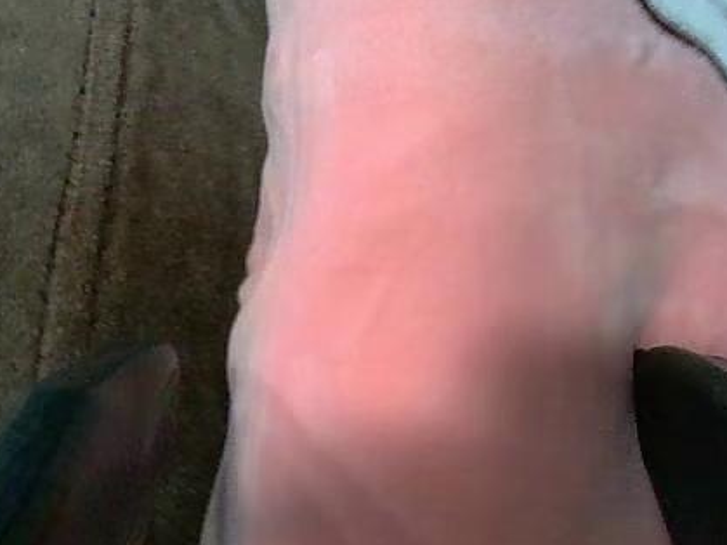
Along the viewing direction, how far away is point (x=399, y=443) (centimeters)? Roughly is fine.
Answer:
9cm.
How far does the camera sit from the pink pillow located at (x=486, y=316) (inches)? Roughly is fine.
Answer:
4in.
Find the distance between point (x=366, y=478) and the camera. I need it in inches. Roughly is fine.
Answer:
3in.
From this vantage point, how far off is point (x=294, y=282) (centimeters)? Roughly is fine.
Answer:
10cm.
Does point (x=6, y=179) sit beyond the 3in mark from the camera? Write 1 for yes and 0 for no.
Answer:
1
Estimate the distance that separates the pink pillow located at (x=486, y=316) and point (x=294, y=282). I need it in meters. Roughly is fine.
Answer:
0.03m.
